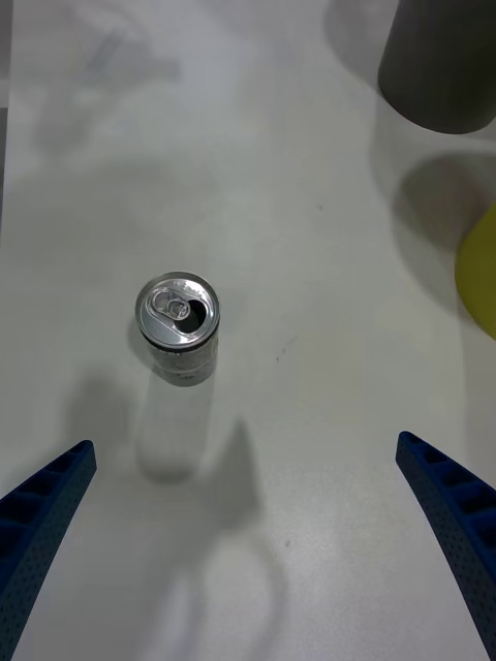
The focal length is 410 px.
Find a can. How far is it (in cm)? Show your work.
Position in the image: (180, 322)
Opposite edges: (140, 328), (217, 328)
Size in the image = 217 - 140 = 77 px
Real size ~ 4.6 cm
Distance from the camera = focal length * real size / size in the image = 410 * 4.6 / 77 = 24.5 cm
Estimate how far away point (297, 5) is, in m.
0.53
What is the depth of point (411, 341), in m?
0.37
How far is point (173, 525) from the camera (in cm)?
29.5
